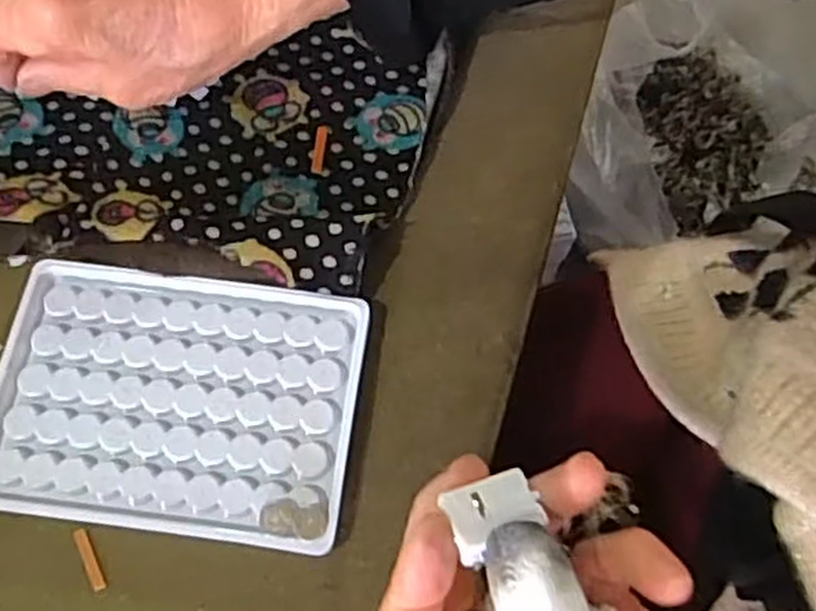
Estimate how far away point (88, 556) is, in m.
0.28
